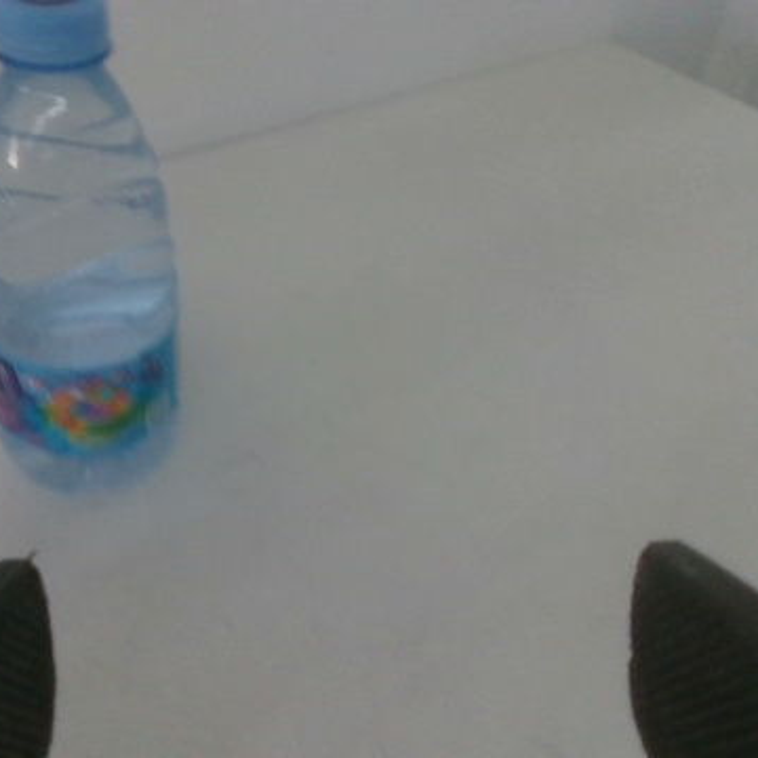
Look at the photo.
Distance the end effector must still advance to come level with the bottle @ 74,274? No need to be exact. 17 centimetres
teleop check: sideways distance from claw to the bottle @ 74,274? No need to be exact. Left: 7 centimetres
